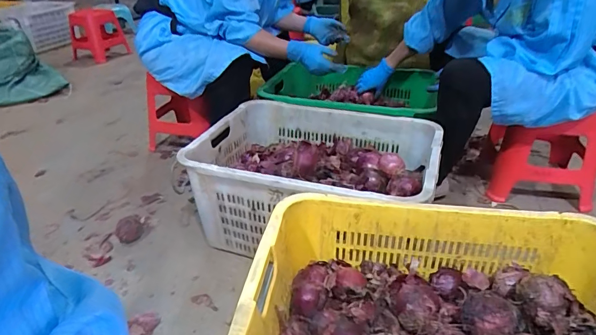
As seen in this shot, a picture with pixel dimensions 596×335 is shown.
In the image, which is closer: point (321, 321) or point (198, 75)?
point (321, 321)

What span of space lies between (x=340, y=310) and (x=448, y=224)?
25.7 centimetres

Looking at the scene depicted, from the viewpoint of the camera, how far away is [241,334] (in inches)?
20.69

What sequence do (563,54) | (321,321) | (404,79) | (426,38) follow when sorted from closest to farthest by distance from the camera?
1. (321,321)
2. (563,54)
3. (426,38)
4. (404,79)

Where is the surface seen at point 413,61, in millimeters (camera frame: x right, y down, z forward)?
(412, -378, 1436)

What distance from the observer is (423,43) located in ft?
4.60

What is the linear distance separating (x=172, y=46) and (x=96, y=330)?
1148 millimetres

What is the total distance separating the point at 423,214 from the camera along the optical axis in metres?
0.75

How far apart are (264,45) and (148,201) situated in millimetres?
626

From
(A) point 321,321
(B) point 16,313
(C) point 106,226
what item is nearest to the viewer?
(B) point 16,313

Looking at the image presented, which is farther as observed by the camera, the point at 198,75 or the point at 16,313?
the point at 198,75

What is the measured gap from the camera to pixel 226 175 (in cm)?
90.8

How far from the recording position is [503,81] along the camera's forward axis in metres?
1.01

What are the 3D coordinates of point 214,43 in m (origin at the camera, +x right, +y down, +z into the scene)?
(-0.244, -0.365, 1.185)

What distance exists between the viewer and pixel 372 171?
3.360ft

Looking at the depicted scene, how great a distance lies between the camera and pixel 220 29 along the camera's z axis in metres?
1.18

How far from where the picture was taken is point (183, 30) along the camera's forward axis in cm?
124.6

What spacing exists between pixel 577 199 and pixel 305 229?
37.73 inches

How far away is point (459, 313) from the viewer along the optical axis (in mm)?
649

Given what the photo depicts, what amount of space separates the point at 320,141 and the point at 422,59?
21.21 inches

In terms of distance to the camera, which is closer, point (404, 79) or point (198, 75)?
point (198, 75)

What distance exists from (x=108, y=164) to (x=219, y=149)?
2.156 feet

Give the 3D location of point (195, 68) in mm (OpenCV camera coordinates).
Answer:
(-315, -305, 1241)
